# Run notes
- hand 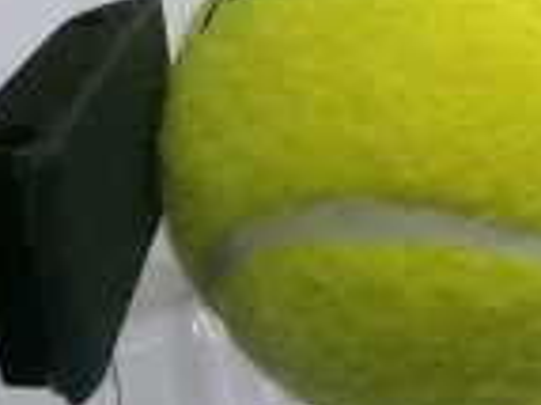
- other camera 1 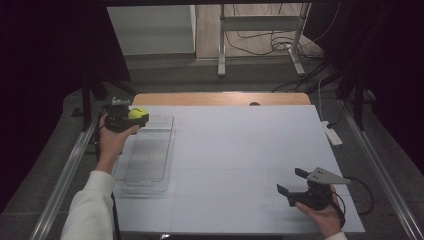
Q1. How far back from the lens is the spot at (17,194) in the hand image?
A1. 7.9 centimeters.

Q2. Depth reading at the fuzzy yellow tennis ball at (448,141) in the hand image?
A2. 7.7 centimeters.

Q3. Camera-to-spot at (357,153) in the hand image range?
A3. 8.0 centimeters.

